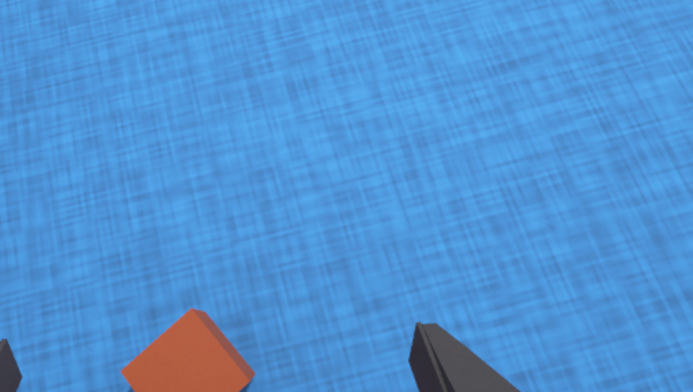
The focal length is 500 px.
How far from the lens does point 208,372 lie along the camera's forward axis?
0.17 m

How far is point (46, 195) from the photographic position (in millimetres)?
206

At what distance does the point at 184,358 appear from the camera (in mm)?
167

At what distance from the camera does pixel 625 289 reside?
22.6cm

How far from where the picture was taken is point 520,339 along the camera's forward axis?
0.707 ft

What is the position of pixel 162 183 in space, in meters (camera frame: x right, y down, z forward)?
(-0.083, -0.006, 0.214)

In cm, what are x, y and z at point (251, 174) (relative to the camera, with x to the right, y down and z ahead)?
(-4.4, -0.9, 22.0)

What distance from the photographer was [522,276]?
0.22 meters

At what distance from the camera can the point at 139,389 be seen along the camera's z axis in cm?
16.3

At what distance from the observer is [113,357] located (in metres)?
0.19

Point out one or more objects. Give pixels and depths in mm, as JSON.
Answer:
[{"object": "cube", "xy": [187, 374], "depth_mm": 166}]
